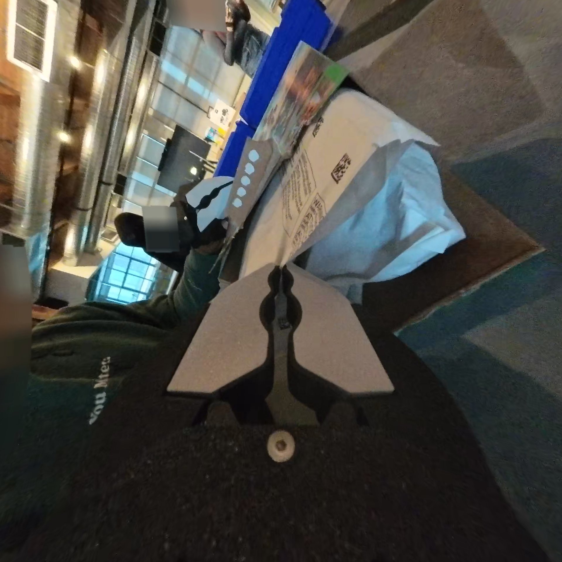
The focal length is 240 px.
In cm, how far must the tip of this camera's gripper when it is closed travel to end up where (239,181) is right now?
9.3

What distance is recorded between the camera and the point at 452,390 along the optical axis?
11.6cm

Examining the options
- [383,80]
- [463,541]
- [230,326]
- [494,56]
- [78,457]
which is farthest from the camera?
[78,457]

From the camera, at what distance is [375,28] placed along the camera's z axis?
0.338 m

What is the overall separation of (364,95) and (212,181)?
0.252 metres

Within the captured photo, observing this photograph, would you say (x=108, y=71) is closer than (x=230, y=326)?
No

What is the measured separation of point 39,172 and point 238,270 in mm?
4547

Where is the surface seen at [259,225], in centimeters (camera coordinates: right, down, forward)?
(-1.7, -4.3, 18.2)

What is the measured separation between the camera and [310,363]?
0.235ft

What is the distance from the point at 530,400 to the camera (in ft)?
0.306

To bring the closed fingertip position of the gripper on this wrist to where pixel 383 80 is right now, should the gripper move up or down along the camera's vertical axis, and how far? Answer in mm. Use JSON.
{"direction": "up", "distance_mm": 222}

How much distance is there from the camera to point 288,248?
0.122 metres

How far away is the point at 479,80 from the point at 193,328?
24.2cm

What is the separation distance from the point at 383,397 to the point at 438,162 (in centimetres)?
17.6

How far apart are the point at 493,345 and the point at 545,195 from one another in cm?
7.5

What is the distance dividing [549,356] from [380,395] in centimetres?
8.4

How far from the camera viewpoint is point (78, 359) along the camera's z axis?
0.384 m

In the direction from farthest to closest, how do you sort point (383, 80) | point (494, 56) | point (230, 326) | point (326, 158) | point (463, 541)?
point (383, 80), point (494, 56), point (326, 158), point (230, 326), point (463, 541)

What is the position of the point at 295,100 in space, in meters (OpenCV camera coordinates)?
(0.012, -0.146, 0.191)

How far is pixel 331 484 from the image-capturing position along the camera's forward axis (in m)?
0.044

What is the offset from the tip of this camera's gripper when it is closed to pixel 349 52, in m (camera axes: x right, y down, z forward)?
(0.115, -0.373, 0.249)

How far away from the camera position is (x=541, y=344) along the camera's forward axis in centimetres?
9.6

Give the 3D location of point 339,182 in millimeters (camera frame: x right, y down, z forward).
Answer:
(24, -40, 97)

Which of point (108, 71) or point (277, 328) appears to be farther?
point (108, 71)

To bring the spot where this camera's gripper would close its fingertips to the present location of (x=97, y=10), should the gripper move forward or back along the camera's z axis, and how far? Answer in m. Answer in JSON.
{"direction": "forward", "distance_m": 3.770}

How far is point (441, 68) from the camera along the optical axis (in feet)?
0.647

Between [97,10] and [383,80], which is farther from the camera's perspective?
[97,10]
